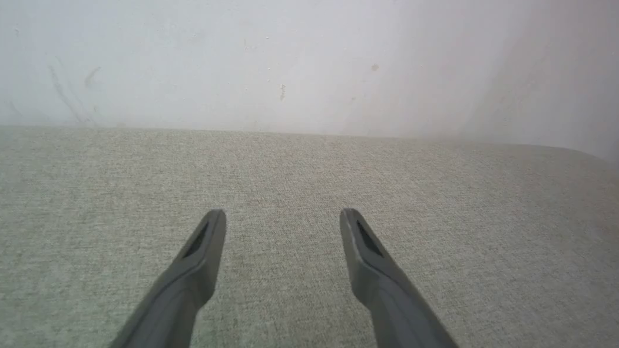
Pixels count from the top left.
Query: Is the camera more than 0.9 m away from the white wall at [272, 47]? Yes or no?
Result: no
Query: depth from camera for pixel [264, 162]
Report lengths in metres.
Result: That's 0.22 m.
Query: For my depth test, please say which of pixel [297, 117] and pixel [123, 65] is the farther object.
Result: It's pixel [297, 117].
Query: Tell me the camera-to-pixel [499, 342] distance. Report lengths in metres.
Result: Estimated at 0.13 m.
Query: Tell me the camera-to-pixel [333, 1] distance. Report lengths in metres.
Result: Its depth is about 0.34 m.
